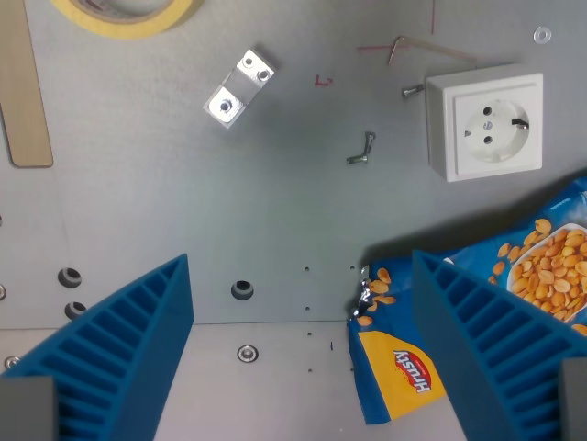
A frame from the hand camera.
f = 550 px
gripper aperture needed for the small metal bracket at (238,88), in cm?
2.1 centimeters
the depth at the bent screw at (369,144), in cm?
39.2 centimeters
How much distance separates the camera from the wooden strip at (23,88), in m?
0.380 meters
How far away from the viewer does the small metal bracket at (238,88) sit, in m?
0.357 meters
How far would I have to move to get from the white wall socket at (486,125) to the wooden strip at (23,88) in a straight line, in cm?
31.1 centimeters
